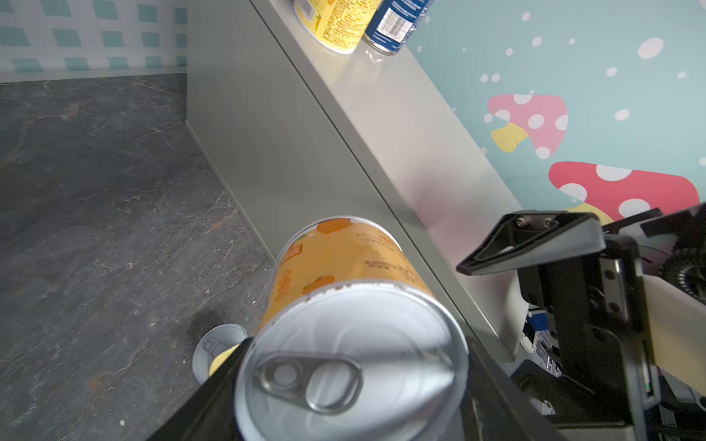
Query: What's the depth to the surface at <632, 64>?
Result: Maybe 480 mm.
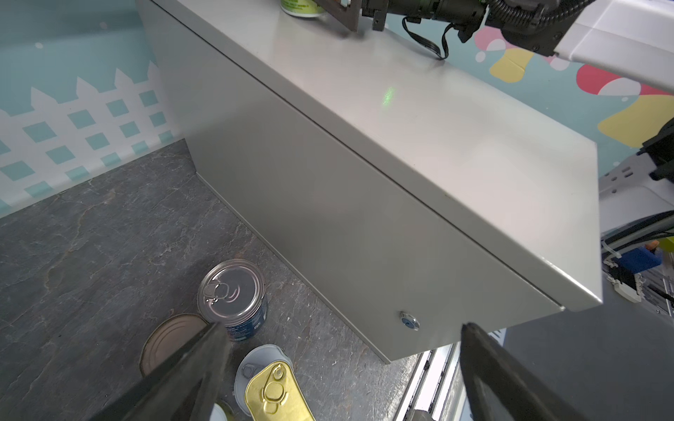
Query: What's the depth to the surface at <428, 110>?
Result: Maybe 219 mm.
